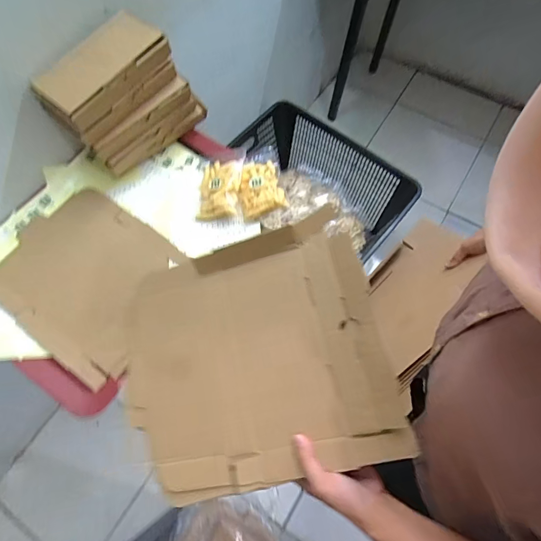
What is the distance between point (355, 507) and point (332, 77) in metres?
1.63

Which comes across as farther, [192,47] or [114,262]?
[192,47]

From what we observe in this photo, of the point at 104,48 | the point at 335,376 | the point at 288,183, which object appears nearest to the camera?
the point at 335,376

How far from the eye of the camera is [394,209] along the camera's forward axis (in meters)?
1.24

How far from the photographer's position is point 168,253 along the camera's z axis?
644mm

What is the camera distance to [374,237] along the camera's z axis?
1.31 meters

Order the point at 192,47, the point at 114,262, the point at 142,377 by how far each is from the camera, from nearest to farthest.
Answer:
1. the point at 142,377
2. the point at 114,262
3. the point at 192,47

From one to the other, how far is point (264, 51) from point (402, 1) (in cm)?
67.9

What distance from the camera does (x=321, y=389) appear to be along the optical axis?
0.38 metres

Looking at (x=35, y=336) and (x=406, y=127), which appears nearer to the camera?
(x=35, y=336)

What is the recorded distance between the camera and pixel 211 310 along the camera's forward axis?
43.4cm

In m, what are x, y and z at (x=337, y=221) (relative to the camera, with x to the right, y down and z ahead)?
(0.242, -0.178, 1.324)

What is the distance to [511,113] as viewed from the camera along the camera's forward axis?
166.6cm

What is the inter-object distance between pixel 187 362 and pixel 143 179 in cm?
41.1

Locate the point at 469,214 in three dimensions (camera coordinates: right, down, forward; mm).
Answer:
(776, -219, 1437)

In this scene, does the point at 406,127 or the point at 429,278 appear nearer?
the point at 429,278

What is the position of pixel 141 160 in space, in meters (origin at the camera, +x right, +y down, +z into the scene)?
(-0.244, -0.209, 0.693)

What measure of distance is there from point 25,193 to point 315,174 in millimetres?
937

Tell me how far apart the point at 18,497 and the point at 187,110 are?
1.20m

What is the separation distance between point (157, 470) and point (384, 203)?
3.525 ft

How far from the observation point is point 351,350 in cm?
37.2

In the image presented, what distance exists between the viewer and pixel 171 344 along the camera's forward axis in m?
0.45

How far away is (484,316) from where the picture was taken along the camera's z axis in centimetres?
26.0
